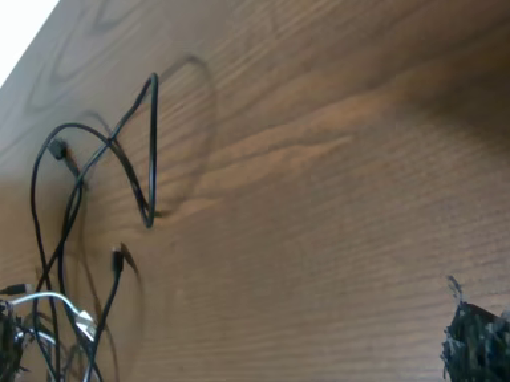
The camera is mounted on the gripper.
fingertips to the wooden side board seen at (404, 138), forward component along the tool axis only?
12.6 cm.

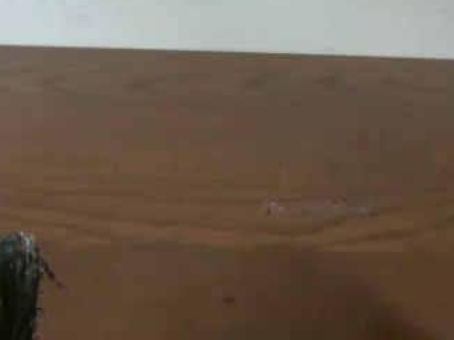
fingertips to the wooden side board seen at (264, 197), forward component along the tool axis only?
23.6 cm.

